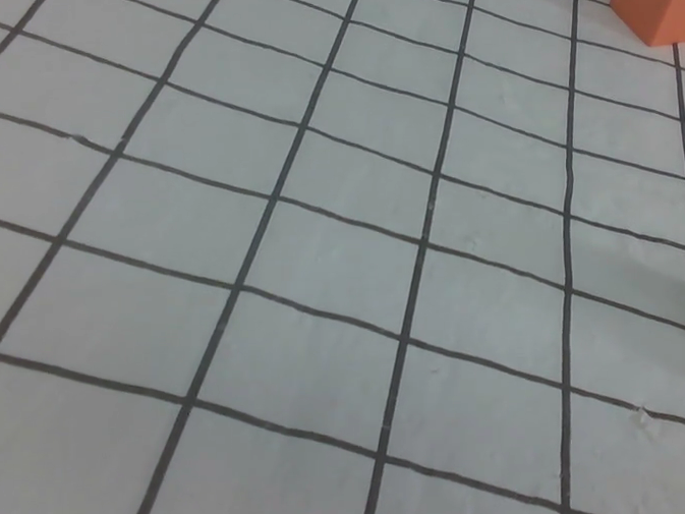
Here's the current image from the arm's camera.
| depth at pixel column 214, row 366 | 25 cm |
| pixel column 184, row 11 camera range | 36 cm |
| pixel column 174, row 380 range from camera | 24 cm |
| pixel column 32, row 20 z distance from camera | 34 cm |
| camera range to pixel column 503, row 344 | 27 cm |
